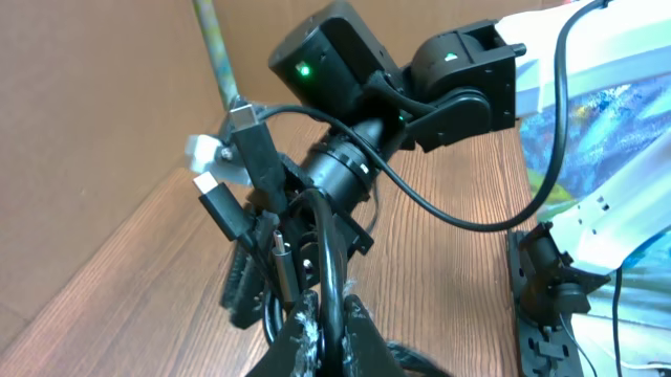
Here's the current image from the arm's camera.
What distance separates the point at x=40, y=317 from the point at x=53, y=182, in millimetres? It's about 223 millimetres.
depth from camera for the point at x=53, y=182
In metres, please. Approximately 0.562 metres.
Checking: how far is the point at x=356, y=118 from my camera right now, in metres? Maybe 0.263 metres.
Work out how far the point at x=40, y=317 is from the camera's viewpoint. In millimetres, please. Depth: 554 millimetres.
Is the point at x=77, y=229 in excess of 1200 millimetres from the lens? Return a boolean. false
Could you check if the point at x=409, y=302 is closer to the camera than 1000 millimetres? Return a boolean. true
